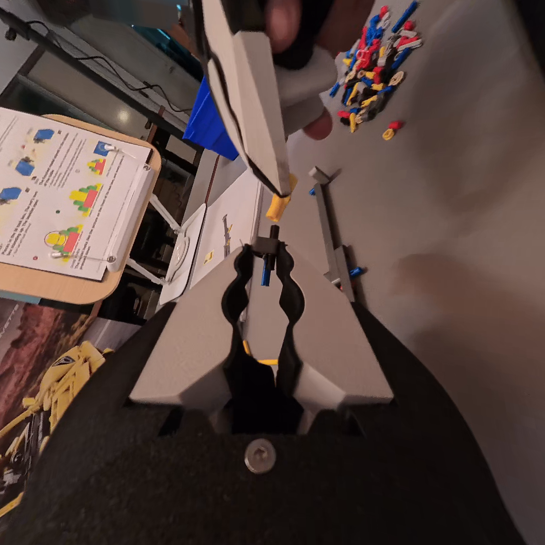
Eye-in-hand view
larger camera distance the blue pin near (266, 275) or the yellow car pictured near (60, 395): The yellow car pictured.
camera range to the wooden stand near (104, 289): 40.5 centimeters.
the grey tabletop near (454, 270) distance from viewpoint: 14.1 centimeters.
